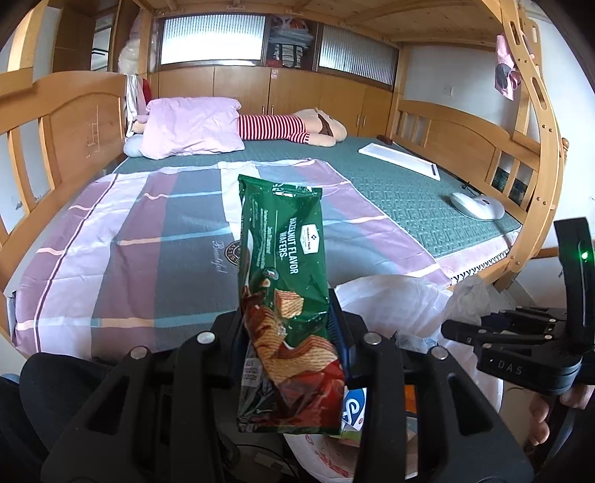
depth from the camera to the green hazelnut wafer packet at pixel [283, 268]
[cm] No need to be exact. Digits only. 10
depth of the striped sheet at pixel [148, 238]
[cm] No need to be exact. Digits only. 42
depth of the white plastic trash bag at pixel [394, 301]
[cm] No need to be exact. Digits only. 29
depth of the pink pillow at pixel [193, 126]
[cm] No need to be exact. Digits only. 90
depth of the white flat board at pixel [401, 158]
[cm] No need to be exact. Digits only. 124
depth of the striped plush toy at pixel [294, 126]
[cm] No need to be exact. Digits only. 119
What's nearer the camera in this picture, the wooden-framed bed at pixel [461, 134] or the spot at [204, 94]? wooden-framed bed at pixel [461, 134]
